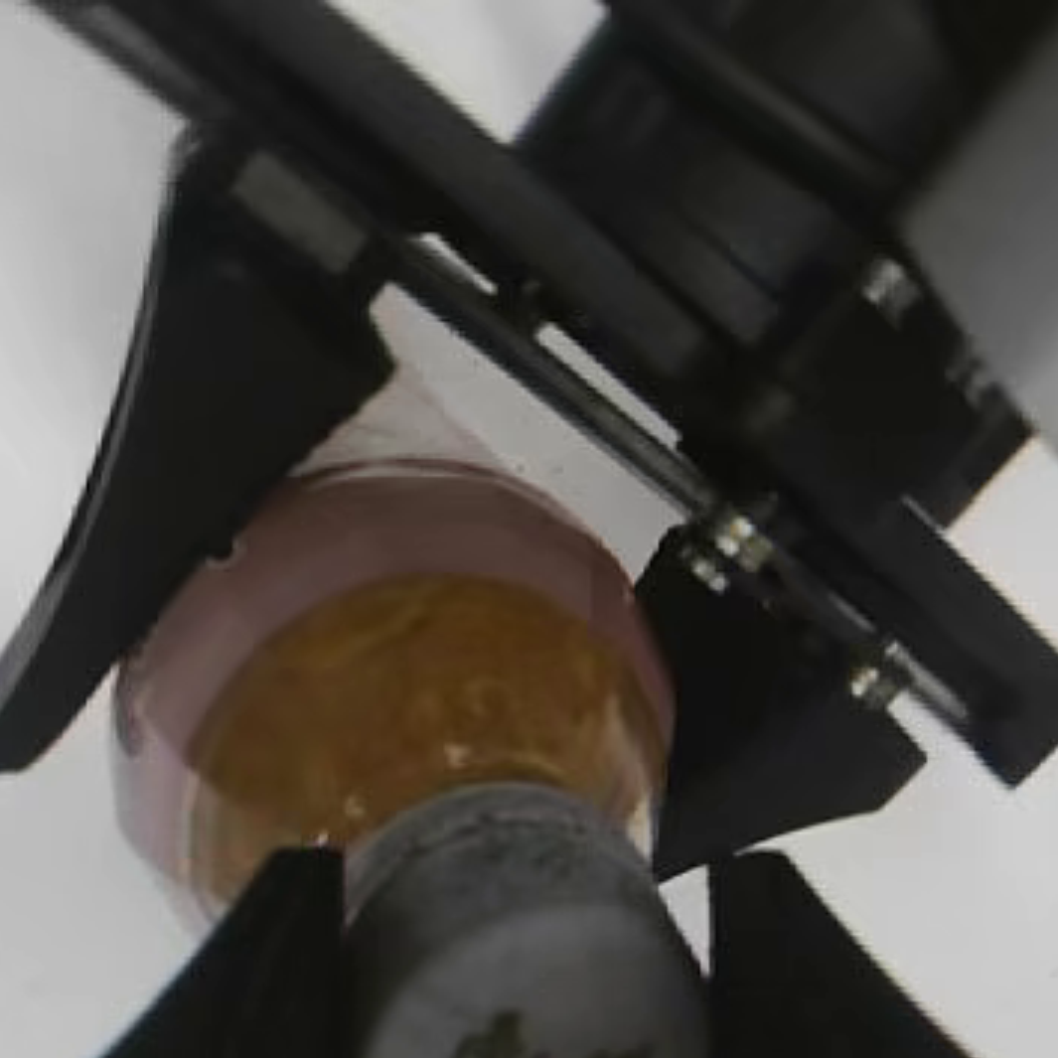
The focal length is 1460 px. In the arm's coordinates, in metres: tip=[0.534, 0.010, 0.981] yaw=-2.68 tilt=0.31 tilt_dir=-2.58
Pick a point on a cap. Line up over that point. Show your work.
Cap: pixel (520, 1035)
Spot straight below the gripper: (533, 966)
Offset right in the image ≈ -0.005 m
Offset up in the image ≈ 0.005 m (as if seen from straight overhead; perspective puts the point's pixel below the landing spot)
Image right, in the arm's axes = (cos(yaw), sin(yaw)) = (cos(-2.68), sin(-2.68)) = (-0.895, -0.445)
Image up, in the arm's axes = (-sin(yaw), cos(yaw)) = (0.445, -0.895)
Move = offset right × image right + offset up × image up = -0.005 × (-0.895, -0.445) + 0.005 × (0.445, -0.895) = (0.007, -0.002) m
Target = tip + move = (0.534, 0.010) + (0.007, -0.002) = (0.541, 0.008) m
Length of the move = √(0.007² + (-0.002)²) = 0.007 m
Lined up already (within 0.02 m)? 0.007 < 0.02, so yes
